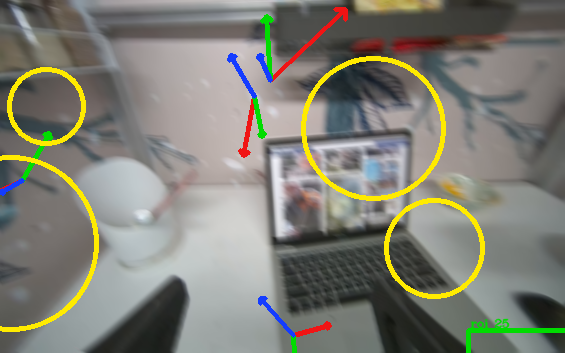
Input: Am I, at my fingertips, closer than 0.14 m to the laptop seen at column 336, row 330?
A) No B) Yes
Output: A
